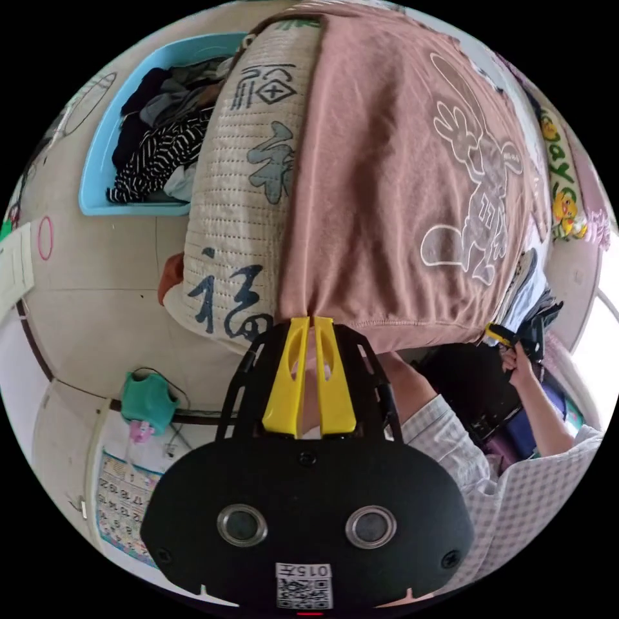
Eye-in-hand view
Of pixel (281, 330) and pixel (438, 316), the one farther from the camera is pixel (438, 316).
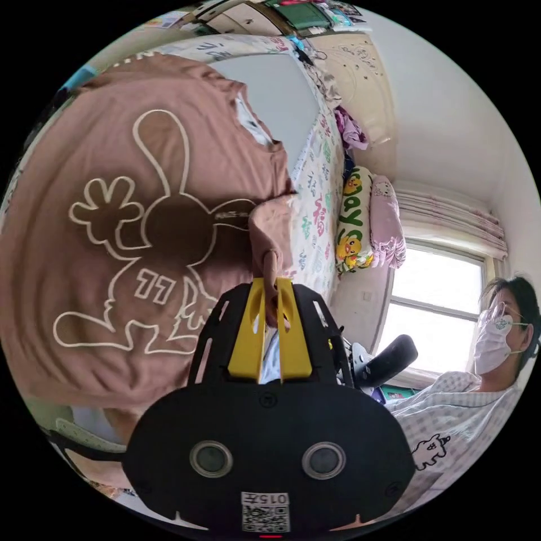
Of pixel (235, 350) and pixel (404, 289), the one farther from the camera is pixel (404, 289).
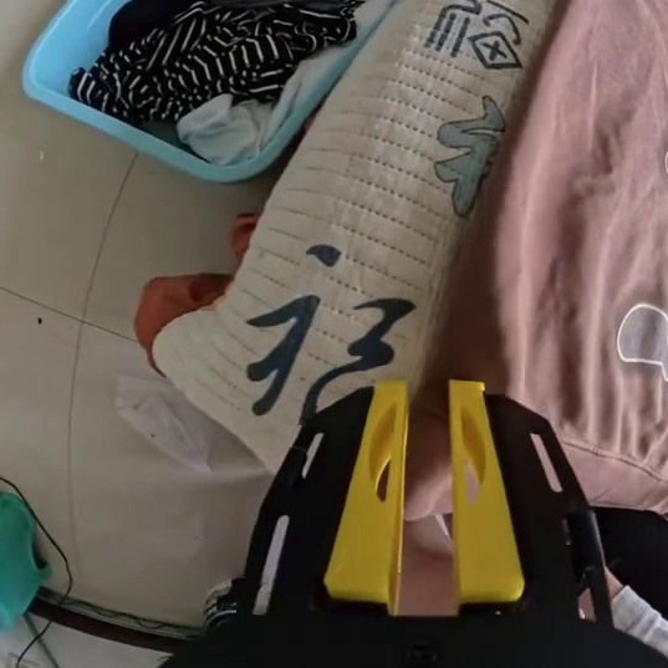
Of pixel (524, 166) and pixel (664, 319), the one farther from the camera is pixel (664, 319).
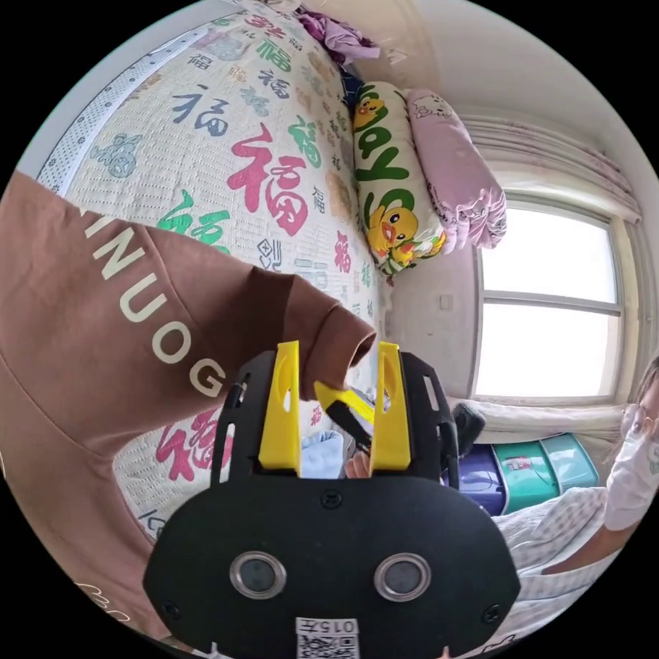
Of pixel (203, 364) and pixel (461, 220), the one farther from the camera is pixel (461, 220).
